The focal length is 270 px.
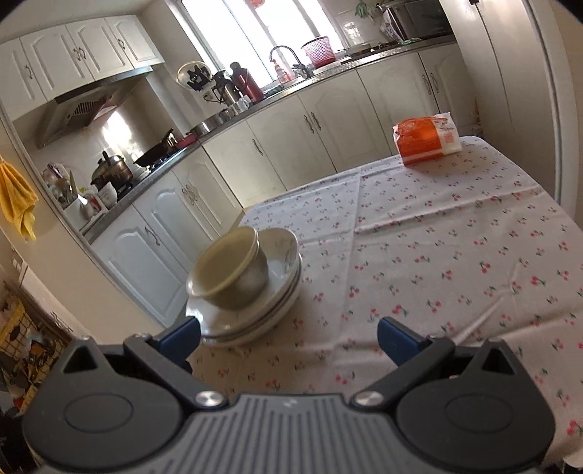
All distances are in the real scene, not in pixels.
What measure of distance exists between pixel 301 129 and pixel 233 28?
1.122 metres

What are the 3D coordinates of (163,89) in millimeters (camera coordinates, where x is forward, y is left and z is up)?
(1682, 1003, 1290)

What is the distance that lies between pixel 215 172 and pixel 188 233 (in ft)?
1.781

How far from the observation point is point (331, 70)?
4.065 feet

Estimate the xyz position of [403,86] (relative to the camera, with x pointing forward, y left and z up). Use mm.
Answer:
(1196, -613, 918)

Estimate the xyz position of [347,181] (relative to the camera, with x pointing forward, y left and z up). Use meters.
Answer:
(0.506, -0.107, 0.141)

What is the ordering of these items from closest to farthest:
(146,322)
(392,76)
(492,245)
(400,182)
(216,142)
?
1. (492,245)
2. (400,182)
3. (146,322)
4. (392,76)
5. (216,142)

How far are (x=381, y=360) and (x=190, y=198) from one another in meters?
1.540

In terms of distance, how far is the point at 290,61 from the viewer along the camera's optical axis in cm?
162.5

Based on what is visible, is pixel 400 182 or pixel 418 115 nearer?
pixel 400 182

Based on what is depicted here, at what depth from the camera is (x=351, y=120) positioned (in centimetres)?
140.7

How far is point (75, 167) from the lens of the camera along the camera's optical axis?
48.69 inches

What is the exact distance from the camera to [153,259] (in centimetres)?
122.0

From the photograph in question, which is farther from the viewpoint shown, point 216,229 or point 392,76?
point 216,229

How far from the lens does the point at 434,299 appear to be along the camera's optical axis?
8.82 inches

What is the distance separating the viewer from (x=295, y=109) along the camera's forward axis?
142.5cm

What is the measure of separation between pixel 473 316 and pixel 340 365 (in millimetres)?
124

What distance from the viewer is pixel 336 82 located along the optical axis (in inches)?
50.23

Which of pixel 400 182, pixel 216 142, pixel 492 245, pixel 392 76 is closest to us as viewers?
pixel 492 245

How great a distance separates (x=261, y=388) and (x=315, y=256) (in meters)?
0.187

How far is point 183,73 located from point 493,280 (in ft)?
7.514

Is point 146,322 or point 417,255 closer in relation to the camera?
point 417,255

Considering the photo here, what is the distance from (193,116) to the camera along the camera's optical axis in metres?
1.890
